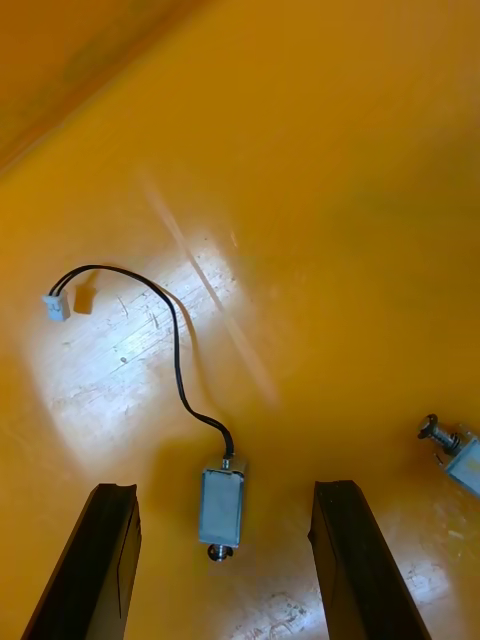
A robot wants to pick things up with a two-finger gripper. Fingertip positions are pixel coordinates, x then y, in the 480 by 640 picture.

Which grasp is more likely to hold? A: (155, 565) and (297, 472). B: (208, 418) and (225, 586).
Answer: B

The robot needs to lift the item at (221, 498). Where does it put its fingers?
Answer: [[168, 496], [283, 513]]

